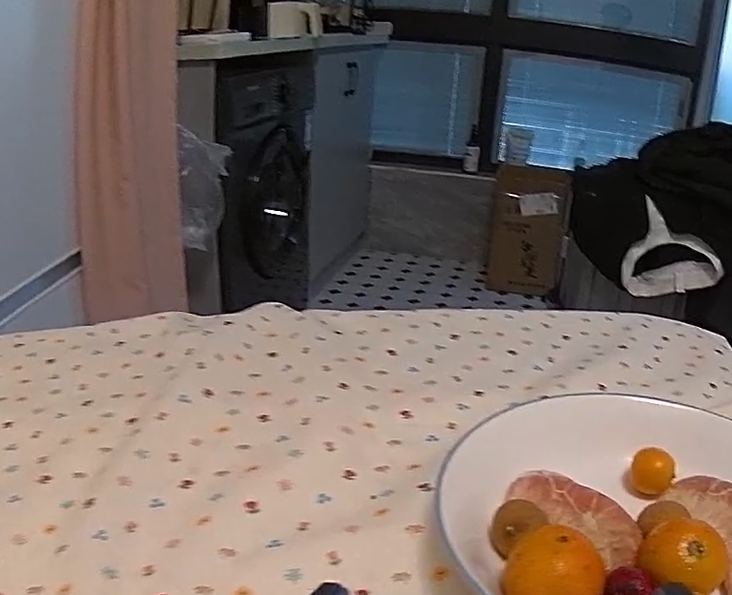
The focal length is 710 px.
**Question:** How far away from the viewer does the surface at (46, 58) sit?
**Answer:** I'd estimate 40.2 inches.

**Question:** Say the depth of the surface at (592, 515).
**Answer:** Close to 11.8 inches.

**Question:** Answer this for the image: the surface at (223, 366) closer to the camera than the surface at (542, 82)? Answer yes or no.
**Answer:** Yes

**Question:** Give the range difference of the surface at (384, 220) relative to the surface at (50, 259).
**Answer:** About 71.2 inches.

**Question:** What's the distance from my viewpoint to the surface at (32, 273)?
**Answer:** It's about 42.8 inches away.

